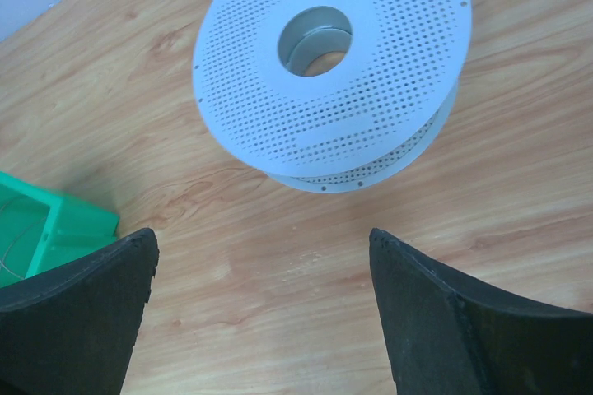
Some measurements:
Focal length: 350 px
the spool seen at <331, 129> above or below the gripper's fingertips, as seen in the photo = Above
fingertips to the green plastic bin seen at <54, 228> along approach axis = 8 centimetres
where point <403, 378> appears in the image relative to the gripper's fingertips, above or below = Below
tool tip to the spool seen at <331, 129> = 11 centimetres
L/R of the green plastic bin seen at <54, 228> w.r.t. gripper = Left
